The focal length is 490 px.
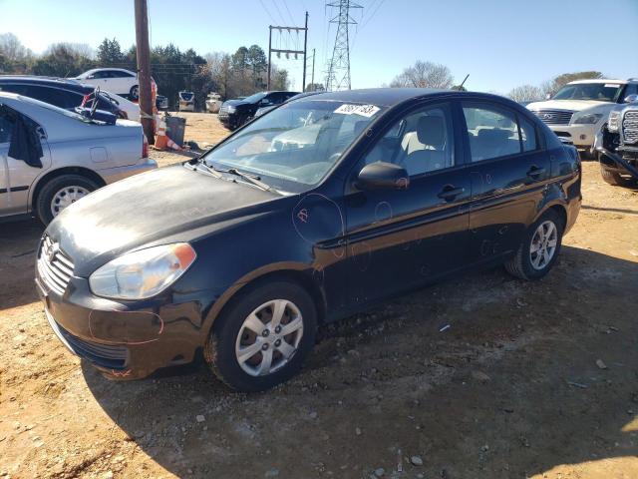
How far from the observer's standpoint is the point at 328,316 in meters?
3.17

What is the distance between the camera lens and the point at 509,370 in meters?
3.31

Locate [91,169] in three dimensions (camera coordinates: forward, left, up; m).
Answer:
(5.73, 2.68, 0.83)

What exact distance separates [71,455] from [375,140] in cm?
256

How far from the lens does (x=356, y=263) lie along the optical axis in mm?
3168

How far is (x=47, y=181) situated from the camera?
5539mm

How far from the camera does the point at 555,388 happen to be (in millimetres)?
3133

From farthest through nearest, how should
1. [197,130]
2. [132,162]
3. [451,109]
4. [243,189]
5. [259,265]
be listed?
[197,130] → [132,162] → [451,109] → [243,189] → [259,265]

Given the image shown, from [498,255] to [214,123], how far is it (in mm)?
22565

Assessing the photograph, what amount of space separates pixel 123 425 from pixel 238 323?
85 cm

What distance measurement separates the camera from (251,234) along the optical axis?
2740 millimetres

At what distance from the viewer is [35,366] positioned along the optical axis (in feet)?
10.5

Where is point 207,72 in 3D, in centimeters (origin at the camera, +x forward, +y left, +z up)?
(5722, 1304, 1959)

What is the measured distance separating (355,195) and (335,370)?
1161 mm

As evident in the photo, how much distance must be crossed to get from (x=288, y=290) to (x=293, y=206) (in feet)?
1.67

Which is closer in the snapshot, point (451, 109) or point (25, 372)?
point (25, 372)

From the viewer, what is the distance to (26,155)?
17.4 feet

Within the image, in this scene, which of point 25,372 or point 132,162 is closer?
point 25,372

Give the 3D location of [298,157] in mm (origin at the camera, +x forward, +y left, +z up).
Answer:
(3520, 147, 593)

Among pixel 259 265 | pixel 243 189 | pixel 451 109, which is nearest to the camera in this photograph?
pixel 259 265

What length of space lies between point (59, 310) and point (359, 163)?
2.00m

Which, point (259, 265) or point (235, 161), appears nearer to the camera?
point (259, 265)

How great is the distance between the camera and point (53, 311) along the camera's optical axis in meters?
2.80
